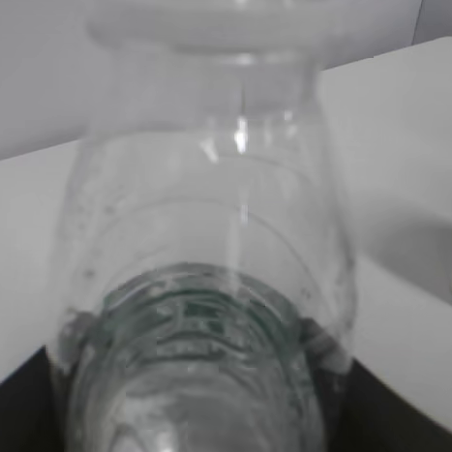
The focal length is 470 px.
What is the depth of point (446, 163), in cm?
35.7
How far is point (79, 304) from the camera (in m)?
0.231
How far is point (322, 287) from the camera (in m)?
0.245
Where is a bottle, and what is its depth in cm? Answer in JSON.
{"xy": [182, 221], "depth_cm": 29.0}
